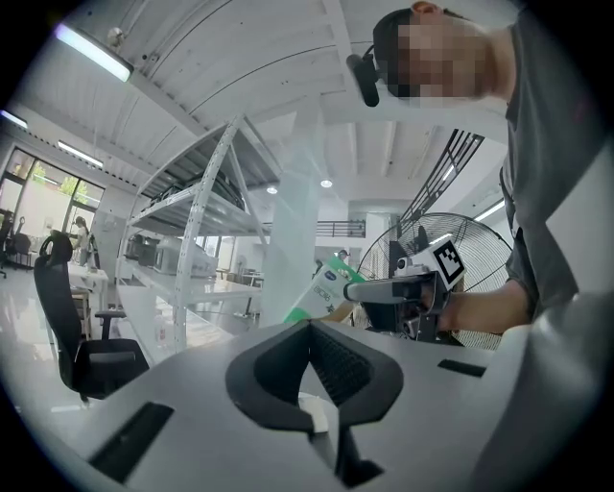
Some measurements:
The picture puts the package located at [324, 287] at a depth of 0.197 m.
The picture puts point [258, 178] at a depth of 1.073 m.
The picture puts point [361, 297] at a depth of 0.179 m.
The picture puts point [310, 333] at a depth of 0.097 m.
The picture puts point [389, 355] at a depth of 0.054 m.
